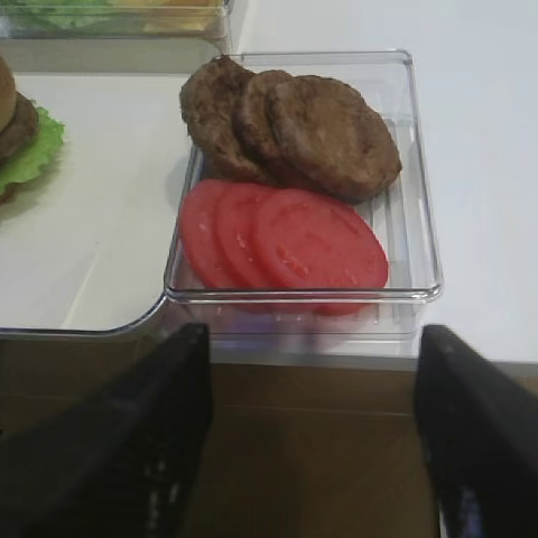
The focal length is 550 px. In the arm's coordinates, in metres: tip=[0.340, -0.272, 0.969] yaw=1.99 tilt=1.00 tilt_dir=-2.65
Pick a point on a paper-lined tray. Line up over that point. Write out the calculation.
Paper-lined tray: at (67, 270)
Spot straight below the gripper: (346, 505)
Gap right in the picture ≈ -0.162 m
Gap up in the picture ≈ 0.129 m
Picture right, in the arm's axes = (cos(yaw), sin(yaw)) = (cos(1.99), sin(1.99)) = (-0.407, 0.913)
Picture up, in the arm's axes = (-sin(yaw), cos(yaw)) = (-0.913, -0.407)
Move = gap right · picture right + gap up · picture up = -0.162 · (-0.407, 0.913) + 0.129 · (-0.913, -0.407) = (-0.052, -0.200) m
Target = tip + move = (0.340, -0.272) + (-0.052, -0.200) = (0.288, -0.472) m
Length of the move = √((-0.052)² + (-0.200)²) = 0.207 m
Already lined up (within 0.02 m)? 0.207 ≥ 0.02, so no
